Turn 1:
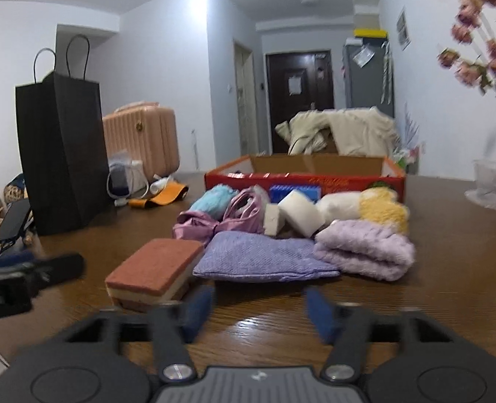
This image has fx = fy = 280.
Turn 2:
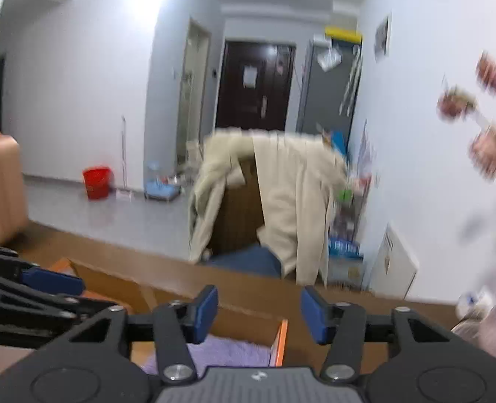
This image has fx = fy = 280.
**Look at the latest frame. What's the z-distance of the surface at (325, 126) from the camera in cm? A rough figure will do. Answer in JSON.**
{"result_cm": 267}

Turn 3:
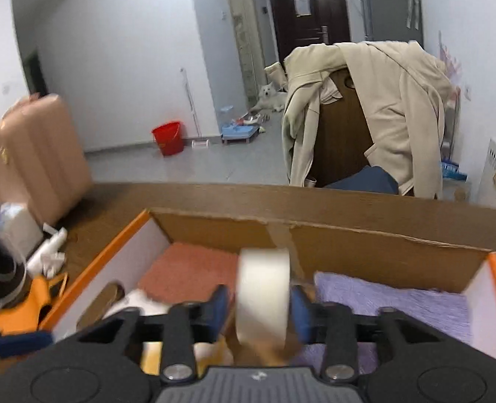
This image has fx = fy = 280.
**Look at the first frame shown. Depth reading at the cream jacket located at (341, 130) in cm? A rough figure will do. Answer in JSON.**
{"result_cm": 120}

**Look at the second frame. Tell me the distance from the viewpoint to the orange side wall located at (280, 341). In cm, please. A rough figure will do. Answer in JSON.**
{"result_cm": 26}

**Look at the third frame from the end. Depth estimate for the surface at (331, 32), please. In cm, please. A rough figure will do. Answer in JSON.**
{"result_cm": 404}

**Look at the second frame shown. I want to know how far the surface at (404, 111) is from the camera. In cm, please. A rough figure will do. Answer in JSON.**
{"result_cm": 119}

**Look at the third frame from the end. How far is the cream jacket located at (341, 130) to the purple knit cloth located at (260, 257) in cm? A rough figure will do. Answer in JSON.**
{"result_cm": 110}

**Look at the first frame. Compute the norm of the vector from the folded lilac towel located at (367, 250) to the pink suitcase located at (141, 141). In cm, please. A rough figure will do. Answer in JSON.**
{"result_cm": 69}

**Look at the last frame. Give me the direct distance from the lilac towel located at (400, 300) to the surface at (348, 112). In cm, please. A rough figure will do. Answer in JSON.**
{"result_cm": 71}

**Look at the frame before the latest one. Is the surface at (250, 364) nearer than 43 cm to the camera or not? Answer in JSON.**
{"result": true}

